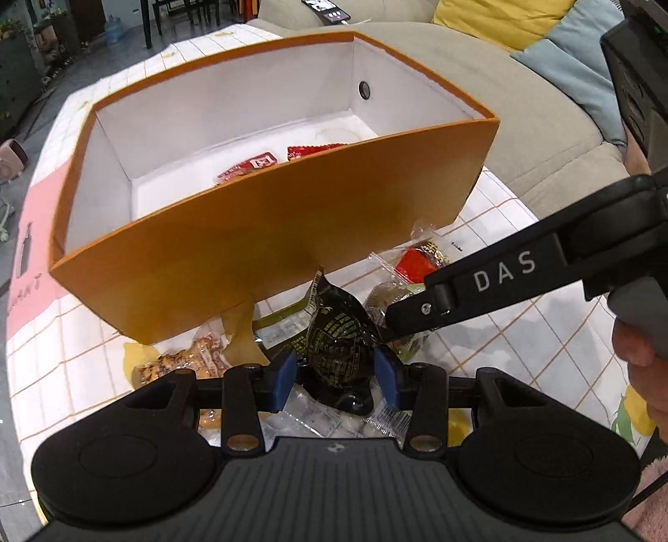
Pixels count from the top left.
Query: Judging from the image, how far is the beige sofa at x=522, y=138 from the orange box at x=267, y=234?
Result: 17.1 in.
Query: Judging from the image, how far is the point at x=269, y=83 from the black packet at x=340, y=346?
Result: 11.5 in.
Query: Judging from the image, how far is the point at x=365, y=340 from the point at x=494, y=282?
Result: 2.6 in.
Query: Judging from the image, how far is the point at x=562, y=407 from the point at x=329, y=342?
Result: 4.0 in.
Query: Judging from the image, how far is the point at x=104, y=361 from the point at x=157, y=81?
Result: 10.2 in.
